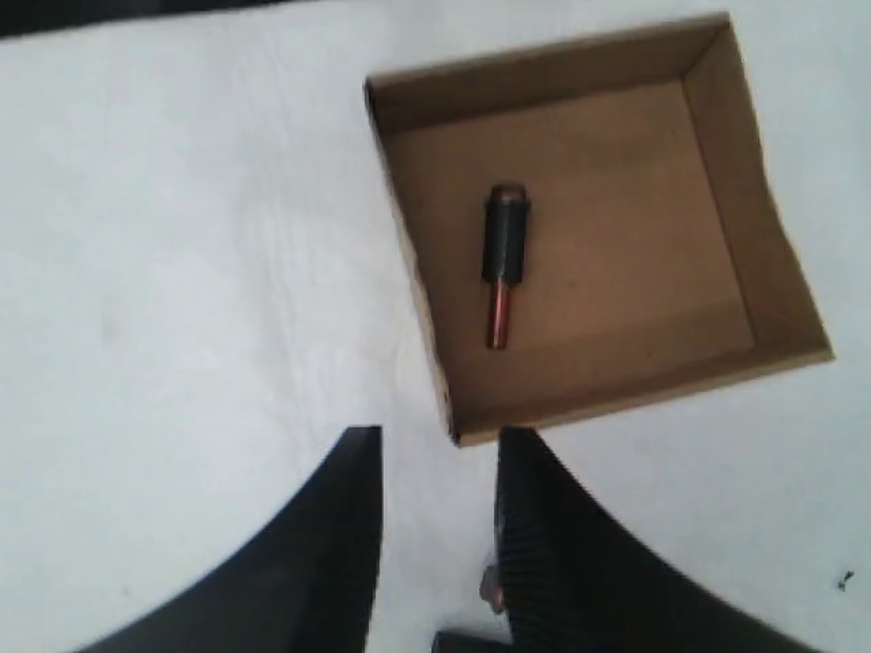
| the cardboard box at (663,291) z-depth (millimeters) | 325 |
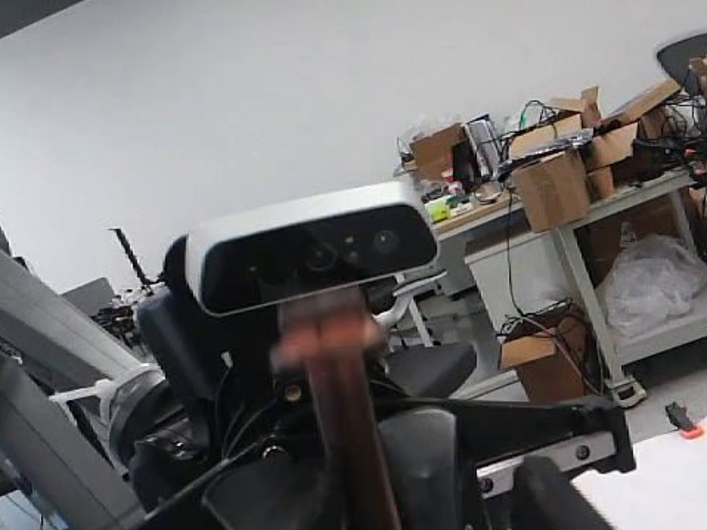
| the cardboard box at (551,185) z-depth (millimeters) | 2019 |
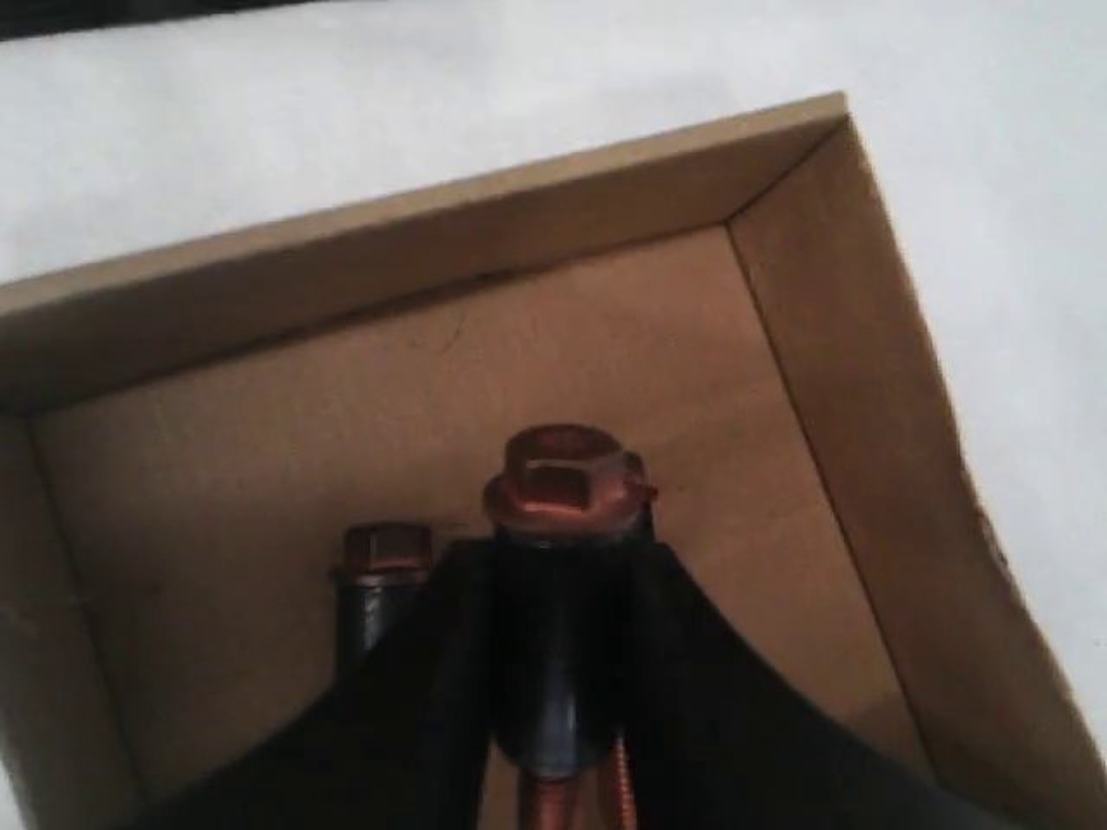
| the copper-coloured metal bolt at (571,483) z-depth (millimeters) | 100 |
